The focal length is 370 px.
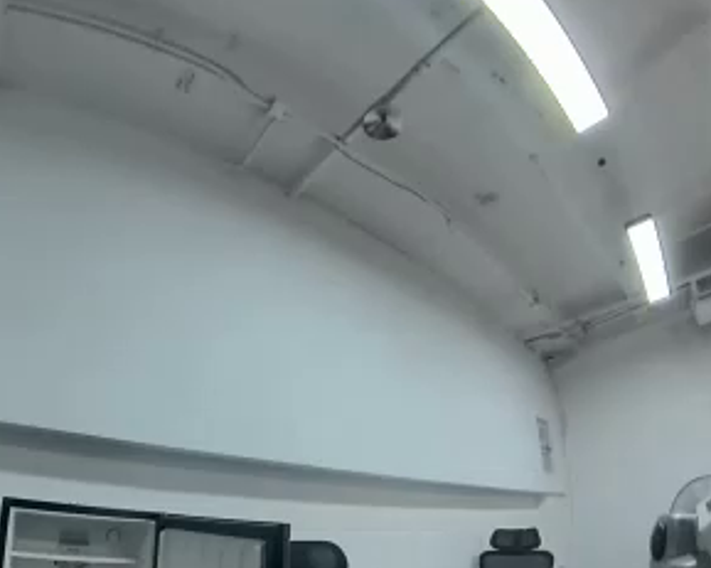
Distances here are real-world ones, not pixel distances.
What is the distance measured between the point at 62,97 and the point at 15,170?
59.3 cm

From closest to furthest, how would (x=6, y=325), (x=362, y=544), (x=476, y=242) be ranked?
(x=6, y=325)
(x=362, y=544)
(x=476, y=242)

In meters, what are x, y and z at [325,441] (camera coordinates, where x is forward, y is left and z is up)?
(1.638, 0.101, -0.706)

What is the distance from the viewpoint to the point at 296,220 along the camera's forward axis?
2.266m

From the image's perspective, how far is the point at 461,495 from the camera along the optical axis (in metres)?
2.530

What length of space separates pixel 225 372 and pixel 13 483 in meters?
0.922

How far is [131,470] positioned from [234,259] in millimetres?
1084

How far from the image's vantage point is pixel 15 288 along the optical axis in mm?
935

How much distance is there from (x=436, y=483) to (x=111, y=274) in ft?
7.025

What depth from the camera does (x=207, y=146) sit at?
2.004 metres

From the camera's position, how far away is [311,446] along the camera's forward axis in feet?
5.119

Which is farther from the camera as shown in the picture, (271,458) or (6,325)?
(271,458)

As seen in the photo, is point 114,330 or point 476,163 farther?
point 476,163

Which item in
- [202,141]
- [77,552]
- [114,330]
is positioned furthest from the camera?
[202,141]

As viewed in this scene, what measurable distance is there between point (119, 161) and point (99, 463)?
4.572ft

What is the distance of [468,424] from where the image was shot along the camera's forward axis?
2736 millimetres

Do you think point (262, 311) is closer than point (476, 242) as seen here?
Yes

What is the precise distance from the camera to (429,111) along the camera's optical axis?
2.097 m

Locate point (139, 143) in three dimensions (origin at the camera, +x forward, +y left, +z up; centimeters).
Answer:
(170.7, 99.2, 77.5)

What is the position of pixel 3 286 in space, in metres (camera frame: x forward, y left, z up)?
(0.906, 1.137, 0.088)

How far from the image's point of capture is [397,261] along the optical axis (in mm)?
2932

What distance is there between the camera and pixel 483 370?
329.2 cm

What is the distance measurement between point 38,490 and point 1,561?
476 mm
